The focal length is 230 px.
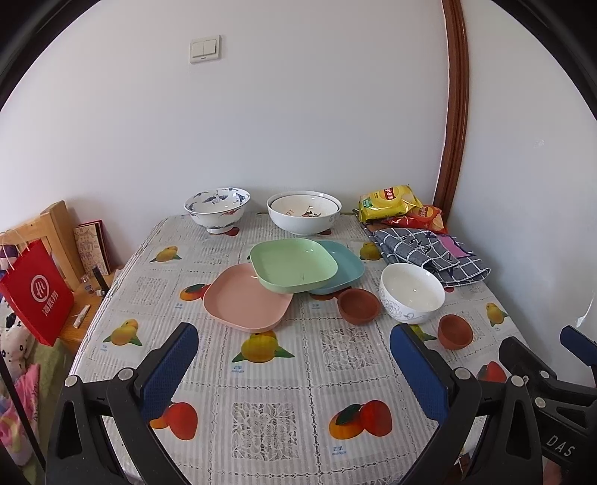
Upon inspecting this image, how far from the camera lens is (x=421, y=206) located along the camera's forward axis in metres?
0.550

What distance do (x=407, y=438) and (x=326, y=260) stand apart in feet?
1.058

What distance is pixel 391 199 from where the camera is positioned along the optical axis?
0.592 metres

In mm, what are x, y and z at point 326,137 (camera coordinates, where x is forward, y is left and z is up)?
(604, -92, 359)

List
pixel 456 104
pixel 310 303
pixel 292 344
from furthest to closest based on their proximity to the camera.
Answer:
pixel 456 104, pixel 310 303, pixel 292 344

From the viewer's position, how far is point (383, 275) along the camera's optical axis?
1.219 feet

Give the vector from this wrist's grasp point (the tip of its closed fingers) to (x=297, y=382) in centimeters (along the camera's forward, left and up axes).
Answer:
(14.4, -0.4, -12.8)

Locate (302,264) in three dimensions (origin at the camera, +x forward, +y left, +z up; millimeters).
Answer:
(428, -15, -9)

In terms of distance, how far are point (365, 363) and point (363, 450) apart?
0.130 meters

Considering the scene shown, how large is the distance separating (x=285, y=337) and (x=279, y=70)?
65.1 centimetres

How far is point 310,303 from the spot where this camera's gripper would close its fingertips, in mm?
268

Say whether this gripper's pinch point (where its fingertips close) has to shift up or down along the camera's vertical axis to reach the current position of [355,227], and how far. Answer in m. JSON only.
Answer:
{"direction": "up", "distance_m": 0.128}

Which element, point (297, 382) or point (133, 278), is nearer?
point (297, 382)

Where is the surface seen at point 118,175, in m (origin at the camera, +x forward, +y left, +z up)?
(0.567, 0.594, 0.286)

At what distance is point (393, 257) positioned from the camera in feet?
1.539

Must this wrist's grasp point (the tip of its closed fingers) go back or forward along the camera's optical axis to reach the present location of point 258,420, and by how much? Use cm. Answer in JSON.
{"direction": "forward", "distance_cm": 9.6}

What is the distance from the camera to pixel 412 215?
594mm

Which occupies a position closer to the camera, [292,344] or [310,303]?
[292,344]

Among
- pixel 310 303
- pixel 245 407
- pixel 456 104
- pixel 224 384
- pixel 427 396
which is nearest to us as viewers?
pixel 427 396

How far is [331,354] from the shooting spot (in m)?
0.313

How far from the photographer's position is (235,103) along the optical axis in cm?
51.8

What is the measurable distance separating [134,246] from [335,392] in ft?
2.746

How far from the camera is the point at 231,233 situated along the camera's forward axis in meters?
0.585

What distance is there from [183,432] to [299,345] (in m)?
0.211

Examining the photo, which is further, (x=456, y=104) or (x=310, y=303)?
(x=456, y=104)

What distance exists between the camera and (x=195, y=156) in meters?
0.591

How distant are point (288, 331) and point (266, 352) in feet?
0.166
